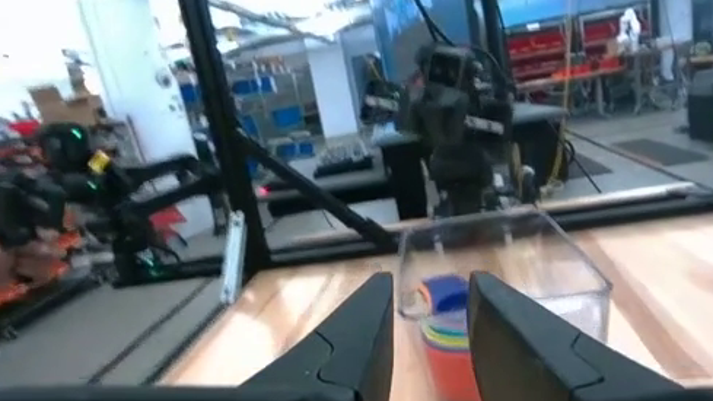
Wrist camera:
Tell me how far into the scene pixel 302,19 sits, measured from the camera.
4.013 m

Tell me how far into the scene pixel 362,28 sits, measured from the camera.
4.155 m

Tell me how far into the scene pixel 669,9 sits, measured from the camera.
3.546 m

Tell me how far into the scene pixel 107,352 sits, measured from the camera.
2.368 m

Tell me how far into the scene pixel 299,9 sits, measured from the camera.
4.000 m

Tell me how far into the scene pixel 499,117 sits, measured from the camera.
0.569 m

